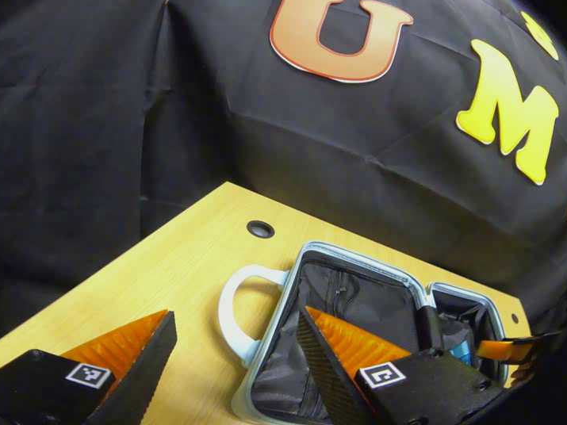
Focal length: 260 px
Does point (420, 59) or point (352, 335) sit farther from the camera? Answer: point (420, 59)
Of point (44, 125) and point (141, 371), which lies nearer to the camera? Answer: point (141, 371)
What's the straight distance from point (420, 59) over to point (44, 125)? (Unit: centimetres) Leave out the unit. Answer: 76.8
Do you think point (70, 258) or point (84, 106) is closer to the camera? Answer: point (84, 106)
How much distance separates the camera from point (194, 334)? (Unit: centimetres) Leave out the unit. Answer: 21.9
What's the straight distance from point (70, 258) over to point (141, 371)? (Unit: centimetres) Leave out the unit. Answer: 63.9
